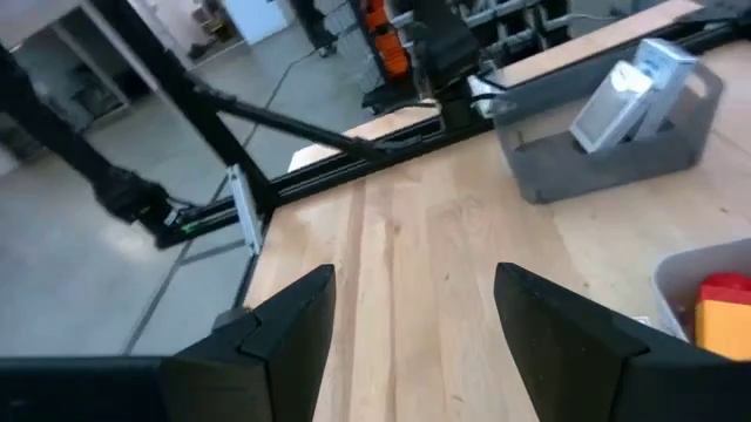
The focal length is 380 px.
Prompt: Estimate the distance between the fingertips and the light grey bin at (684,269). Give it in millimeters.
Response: 238

